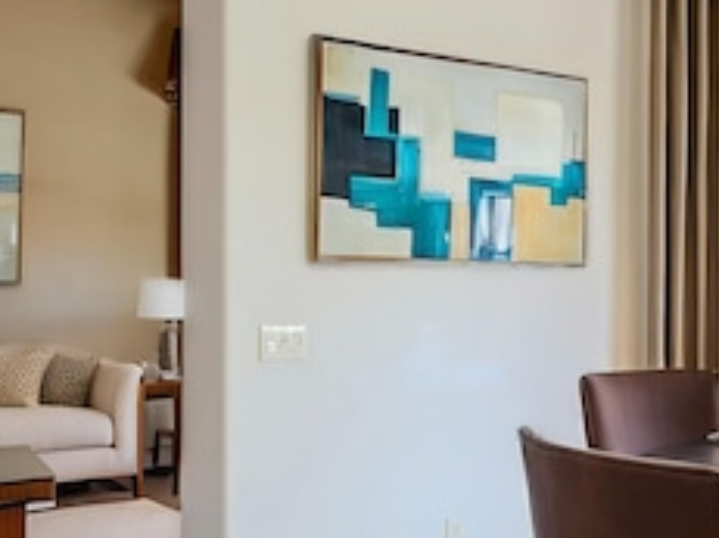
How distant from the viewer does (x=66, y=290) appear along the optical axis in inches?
278

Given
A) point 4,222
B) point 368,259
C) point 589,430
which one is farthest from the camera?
point 4,222

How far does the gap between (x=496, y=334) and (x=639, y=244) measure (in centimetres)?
78

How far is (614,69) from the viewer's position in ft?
13.0

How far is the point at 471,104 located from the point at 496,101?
4.3 inches

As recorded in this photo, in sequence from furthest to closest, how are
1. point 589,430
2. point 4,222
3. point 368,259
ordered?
point 4,222 → point 368,259 → point 589,430

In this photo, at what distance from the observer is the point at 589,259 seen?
387 centimetres

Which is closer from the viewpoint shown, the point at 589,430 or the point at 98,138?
the point at 589,430

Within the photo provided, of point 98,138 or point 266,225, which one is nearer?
point 266,225

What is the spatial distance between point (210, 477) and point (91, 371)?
336 cm

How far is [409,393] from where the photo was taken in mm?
3514

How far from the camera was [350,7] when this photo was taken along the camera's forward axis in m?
3.41

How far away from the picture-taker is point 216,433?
3240 mm

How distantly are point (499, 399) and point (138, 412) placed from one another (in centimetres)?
308

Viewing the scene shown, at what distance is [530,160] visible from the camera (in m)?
3.72

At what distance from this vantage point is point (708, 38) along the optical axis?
3.98 metres

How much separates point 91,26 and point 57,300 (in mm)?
1825

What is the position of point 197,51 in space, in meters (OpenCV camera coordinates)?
(-0.49, -0.69, 3.38)

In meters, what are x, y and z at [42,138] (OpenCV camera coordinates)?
(-2.00, -0.84, 7.00)

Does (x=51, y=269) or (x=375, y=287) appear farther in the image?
(x=51, y=269)

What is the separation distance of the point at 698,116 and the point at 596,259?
0.73 meters

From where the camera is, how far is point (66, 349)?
687 centimetres

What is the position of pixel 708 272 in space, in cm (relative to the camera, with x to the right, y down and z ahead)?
(140, 1, 397)
